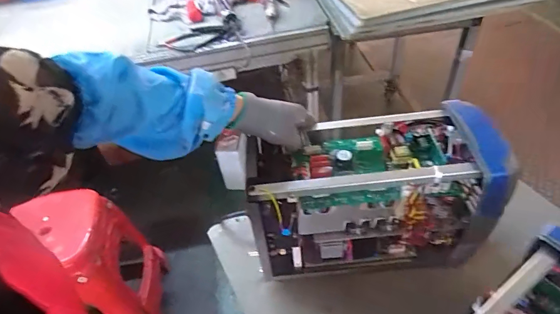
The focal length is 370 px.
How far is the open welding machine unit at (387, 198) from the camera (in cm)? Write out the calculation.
Opposite edges: (249, 220), (519, 170)
True size ≈ 44.5 cm
Size in the image = √((519 − 249)² + (220 − 170)²) = 275 px
Depth = focal length × true size ÷ size in the image = 370 × 44.5 ÷ 275 = 59.9 cm
